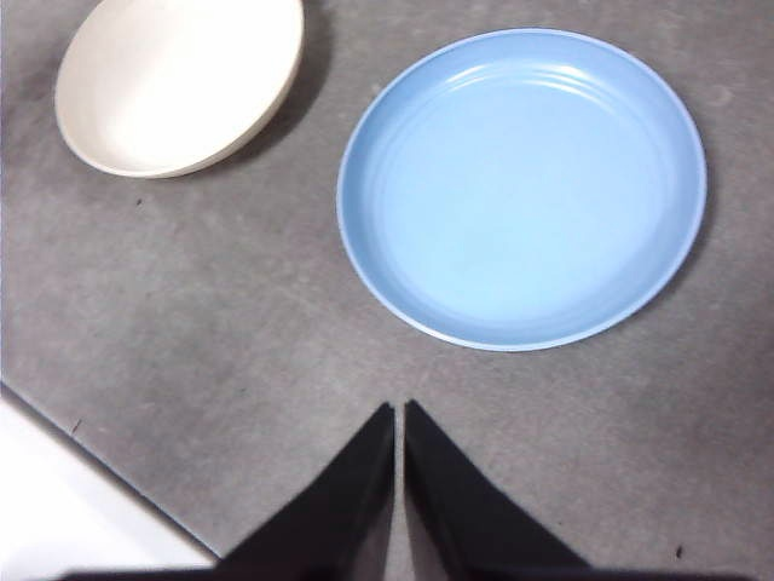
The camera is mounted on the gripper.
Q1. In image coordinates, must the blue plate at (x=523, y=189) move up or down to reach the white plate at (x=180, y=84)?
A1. up

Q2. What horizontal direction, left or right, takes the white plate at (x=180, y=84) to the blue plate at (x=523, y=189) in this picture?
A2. right

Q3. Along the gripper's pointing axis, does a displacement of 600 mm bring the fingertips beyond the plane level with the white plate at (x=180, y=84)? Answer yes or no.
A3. yes

